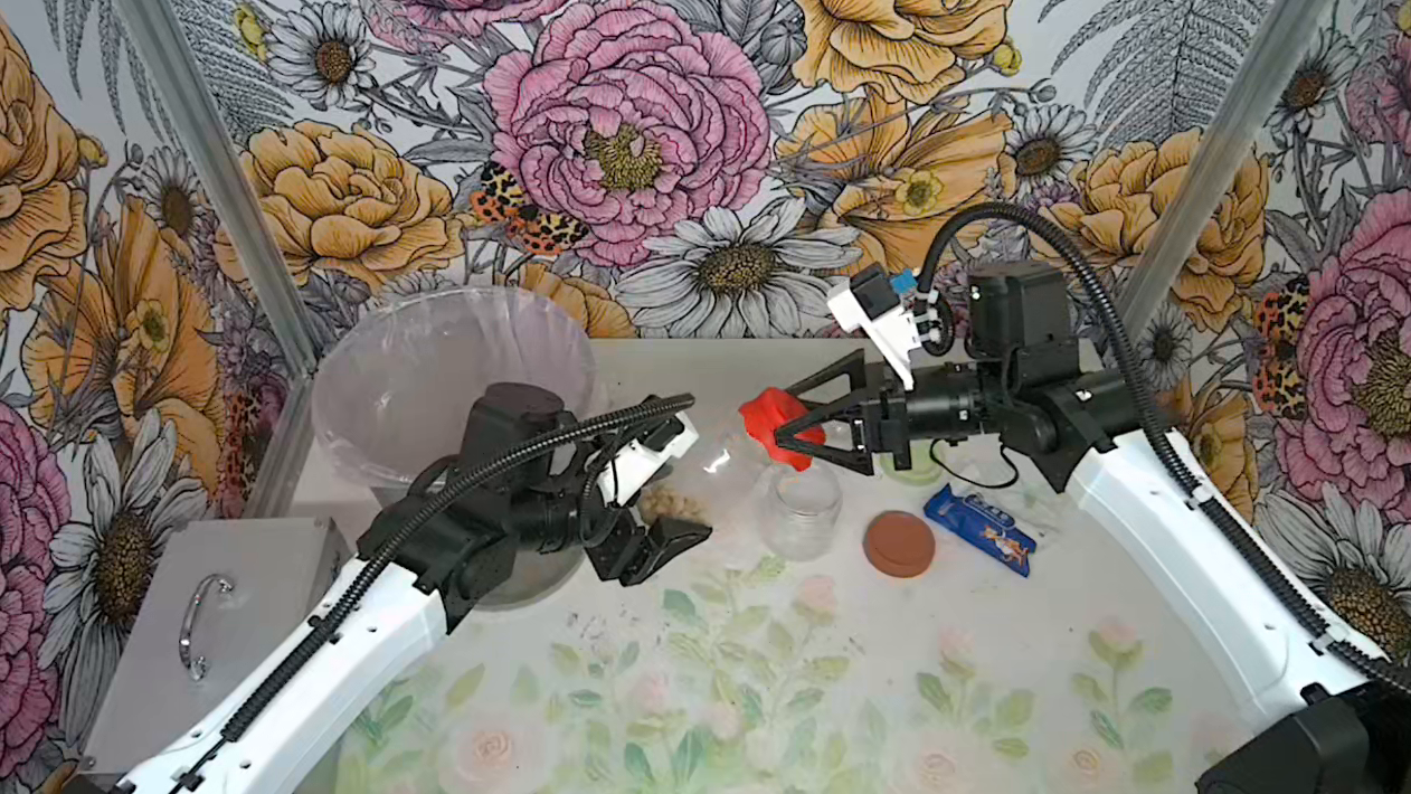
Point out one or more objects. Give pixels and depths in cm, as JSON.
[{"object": "silver aluminium case", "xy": [210, 588], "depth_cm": 77.7}]
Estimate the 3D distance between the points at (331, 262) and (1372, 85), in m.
1.199
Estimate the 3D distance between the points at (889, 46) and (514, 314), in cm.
50.8
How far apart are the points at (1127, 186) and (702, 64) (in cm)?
57.1
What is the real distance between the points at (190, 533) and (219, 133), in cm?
47.6
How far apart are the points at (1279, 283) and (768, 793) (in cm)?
78.7
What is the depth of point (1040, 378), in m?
0.603
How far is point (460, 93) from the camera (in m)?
0.975
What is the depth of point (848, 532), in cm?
102.4
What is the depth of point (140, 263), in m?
0.897
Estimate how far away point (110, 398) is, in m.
0.849
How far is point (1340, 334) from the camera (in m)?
0.863
